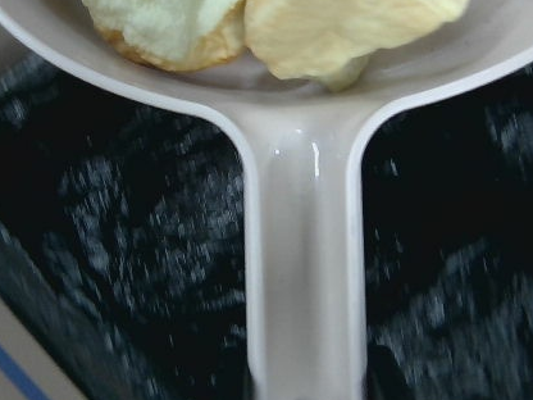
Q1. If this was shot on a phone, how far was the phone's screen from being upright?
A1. 84 deg

